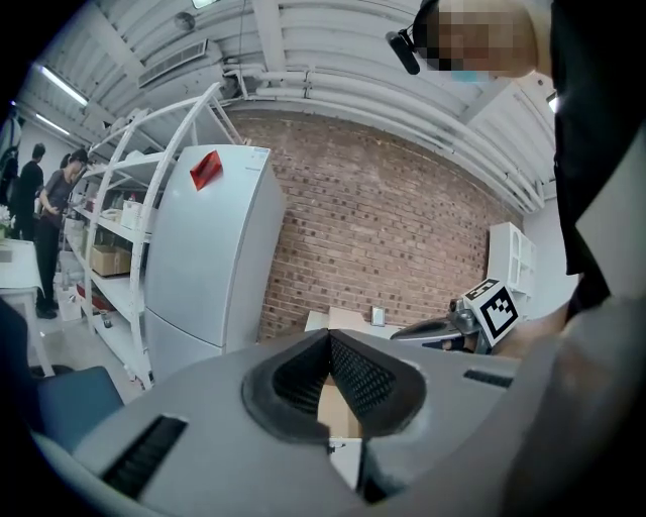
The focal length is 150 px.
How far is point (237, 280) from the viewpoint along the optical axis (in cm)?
57.8

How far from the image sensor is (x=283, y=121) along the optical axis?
1.181m

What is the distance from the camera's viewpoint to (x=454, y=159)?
4.043ft

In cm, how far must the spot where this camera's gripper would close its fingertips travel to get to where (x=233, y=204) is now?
60.1

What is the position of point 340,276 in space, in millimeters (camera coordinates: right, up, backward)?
(119, -151, -1144)

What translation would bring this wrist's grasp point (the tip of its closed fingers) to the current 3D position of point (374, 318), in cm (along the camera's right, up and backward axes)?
(37.1, -42.1, -97.1)

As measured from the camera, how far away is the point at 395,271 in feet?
3.837

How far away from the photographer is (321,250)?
1.144 metres

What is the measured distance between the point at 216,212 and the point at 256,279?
16.83 inches

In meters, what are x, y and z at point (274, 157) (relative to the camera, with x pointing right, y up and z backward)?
(-0.443, 0.865, -1.157)

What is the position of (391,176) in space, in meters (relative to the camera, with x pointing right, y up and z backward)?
(0.586, 0.711, -1.203)

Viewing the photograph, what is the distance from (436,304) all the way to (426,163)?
1.388 m

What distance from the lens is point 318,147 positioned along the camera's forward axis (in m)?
1.180

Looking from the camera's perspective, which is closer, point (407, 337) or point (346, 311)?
point (407, 337)

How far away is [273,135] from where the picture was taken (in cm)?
116.8

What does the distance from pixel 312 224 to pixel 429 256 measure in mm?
1045

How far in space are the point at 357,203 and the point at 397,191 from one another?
0.391 metres

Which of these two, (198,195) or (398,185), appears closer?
(198,195)

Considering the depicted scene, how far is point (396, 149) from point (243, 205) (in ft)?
4.845

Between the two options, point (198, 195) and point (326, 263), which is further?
point (326, 263)

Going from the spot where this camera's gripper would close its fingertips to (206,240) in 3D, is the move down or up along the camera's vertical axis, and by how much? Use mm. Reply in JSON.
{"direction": "up", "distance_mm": 114}

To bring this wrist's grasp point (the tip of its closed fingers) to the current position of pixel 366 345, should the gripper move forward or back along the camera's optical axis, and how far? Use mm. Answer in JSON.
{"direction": "back", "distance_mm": 33}

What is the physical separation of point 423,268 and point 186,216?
5.285ft

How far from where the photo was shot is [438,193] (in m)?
1.226

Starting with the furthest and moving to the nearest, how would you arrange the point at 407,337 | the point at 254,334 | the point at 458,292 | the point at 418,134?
the point at 458,292
the point at 418,134
the point at 254,334
the point at 407,337

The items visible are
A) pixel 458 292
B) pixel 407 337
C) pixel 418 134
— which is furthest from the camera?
pixel 458 292

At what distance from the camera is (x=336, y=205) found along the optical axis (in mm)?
1164
